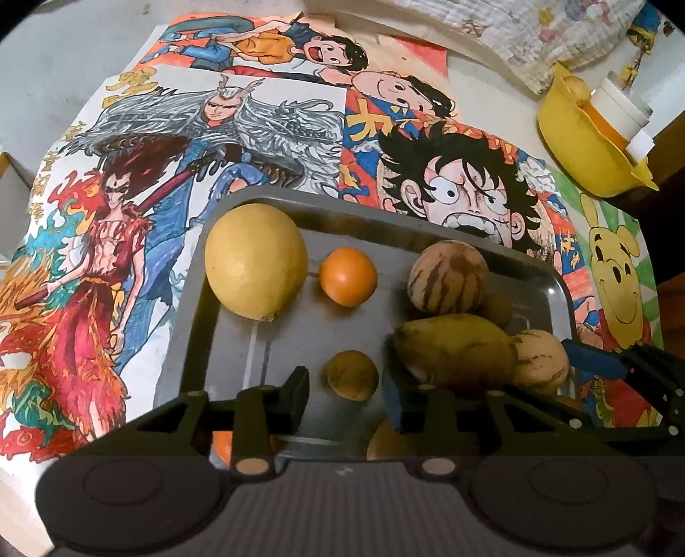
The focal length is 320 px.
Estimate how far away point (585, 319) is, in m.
0.24
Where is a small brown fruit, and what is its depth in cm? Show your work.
Pixel: (352, 375)
Opposite edges: (334, 355), (371, 396)
Apparent span = sqrt((371 - 334)^2 + (396 - 355)^2) = 55 px
Real span: about 3.0 cm
Distance from the camera = focal length * real span / apparent span = 320 * 3.0 / 55 = 17.5 cm
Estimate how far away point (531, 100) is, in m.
0.37
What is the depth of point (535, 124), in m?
0.36
